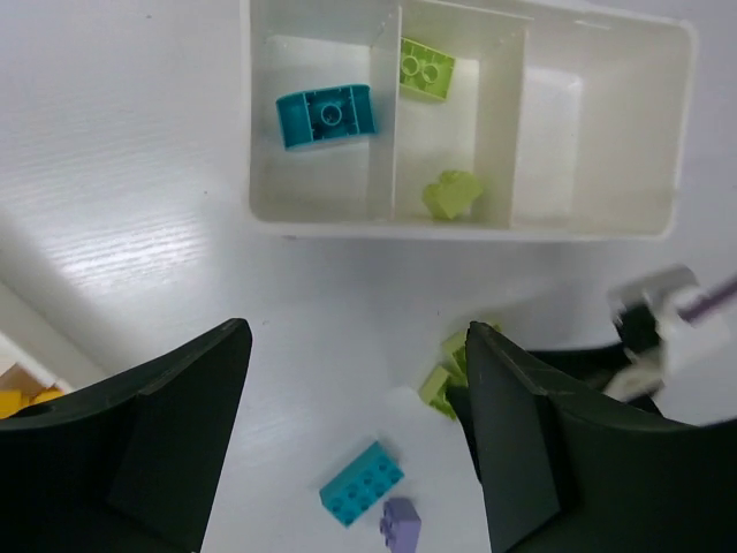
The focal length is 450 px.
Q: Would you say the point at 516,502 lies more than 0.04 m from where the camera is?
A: Yes
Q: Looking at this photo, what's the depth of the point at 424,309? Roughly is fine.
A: Roughly 0.37 m.
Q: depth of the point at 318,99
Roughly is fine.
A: I'd estimate 0.28 m.
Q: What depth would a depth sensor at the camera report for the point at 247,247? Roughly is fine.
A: About 0.33 m.
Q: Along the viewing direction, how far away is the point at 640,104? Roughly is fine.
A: Roughly 0.33 m from the viewpoint.
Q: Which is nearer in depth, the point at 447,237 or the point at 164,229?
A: The point at 447,237 is closer to the camera.
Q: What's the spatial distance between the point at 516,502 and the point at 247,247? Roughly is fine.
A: About 0.27 m, straight-line.
